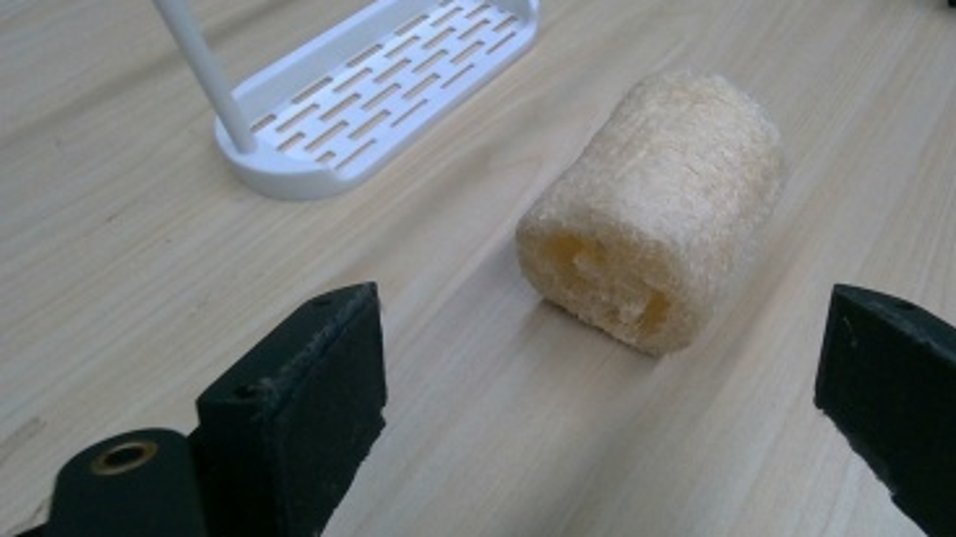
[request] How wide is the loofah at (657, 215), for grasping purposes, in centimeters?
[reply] To grasp the loofah at (657, 215), the gripper must open about 5.6cm.
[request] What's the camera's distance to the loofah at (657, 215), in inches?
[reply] The camera sees the loofah at (657, 215) at a depth of 5.7in.
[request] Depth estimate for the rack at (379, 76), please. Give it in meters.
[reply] The camera sees the rack at (379, 76) at a depth of 0.260m.
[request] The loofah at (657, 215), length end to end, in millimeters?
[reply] Taking its longest dimension, the loofah at (657, 215) measures about 87mm.
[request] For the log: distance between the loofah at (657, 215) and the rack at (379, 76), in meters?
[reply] The distance of the loofah at (657, 215) from the rack at (379, 76) is about 0.174m.
